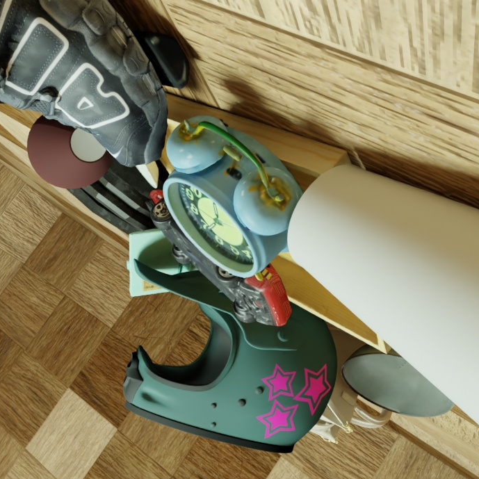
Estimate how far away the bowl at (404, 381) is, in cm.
84.8
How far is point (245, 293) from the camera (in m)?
0.613
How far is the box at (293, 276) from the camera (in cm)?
60.4
